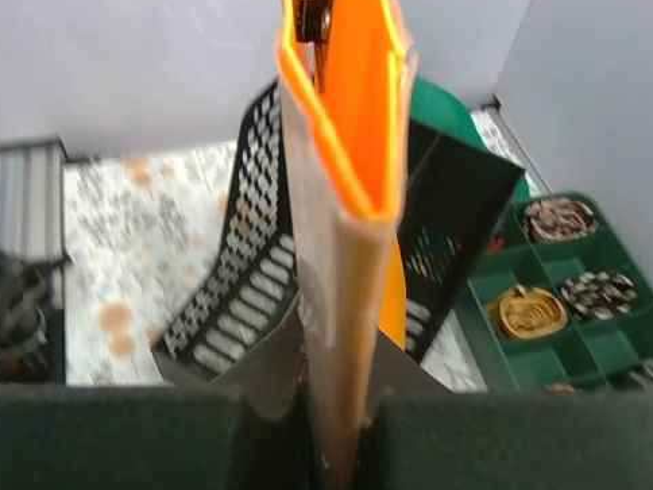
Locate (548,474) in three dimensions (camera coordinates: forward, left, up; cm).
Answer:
(3.0, -1.3, -1.3)

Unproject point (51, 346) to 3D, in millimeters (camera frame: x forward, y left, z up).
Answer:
(617, 317, -117)

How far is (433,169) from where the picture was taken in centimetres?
52.5

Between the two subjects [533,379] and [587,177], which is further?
[587,177]

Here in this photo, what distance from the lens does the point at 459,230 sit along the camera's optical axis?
0.571m

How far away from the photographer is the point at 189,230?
0.730m

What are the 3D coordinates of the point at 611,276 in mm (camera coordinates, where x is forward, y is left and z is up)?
(677, -370, -40)

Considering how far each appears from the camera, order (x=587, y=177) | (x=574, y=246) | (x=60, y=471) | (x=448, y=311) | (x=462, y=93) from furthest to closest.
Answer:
1. (x=462, y=93)
2. (x=587, y=177)
3. (x=574, y=246)
4. (x=448, y=311)
5. (x=60, y=471)

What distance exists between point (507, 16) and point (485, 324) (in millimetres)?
519

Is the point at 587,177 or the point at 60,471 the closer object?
the point at 60,471

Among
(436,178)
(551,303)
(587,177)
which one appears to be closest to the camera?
(436,178)

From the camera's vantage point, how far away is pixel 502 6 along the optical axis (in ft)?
2.647

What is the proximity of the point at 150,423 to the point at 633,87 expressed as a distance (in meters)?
0.774

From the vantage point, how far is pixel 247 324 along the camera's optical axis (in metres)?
0.655

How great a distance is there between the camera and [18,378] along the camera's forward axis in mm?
591

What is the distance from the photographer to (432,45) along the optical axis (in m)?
0.834

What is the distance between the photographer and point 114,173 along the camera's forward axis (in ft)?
2.533

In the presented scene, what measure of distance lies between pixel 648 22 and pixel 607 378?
1.402 ft

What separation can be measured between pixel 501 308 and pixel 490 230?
0.150 meters

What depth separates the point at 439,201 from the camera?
0.556 meters

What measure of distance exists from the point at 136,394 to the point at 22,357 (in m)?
0.661

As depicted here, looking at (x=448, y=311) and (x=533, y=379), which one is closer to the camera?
(x=448, y=311)

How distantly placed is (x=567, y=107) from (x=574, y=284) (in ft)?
0.948
